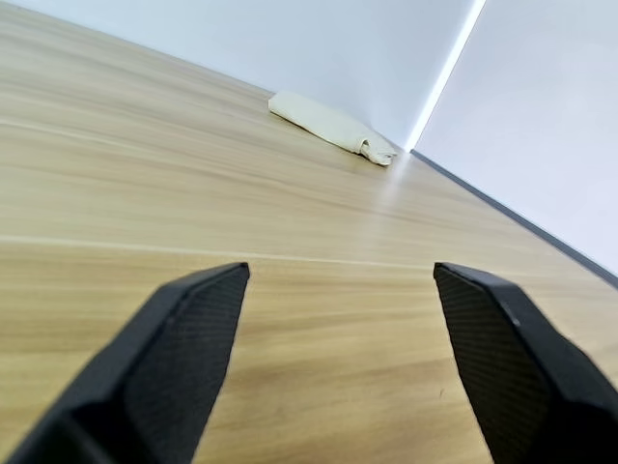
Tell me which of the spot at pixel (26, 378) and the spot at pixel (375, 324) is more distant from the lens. The spot at pixel (375, 324).
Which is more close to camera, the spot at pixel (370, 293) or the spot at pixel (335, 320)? The spot at pixel (335, 320).
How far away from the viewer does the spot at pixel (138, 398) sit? 2.0 inches.
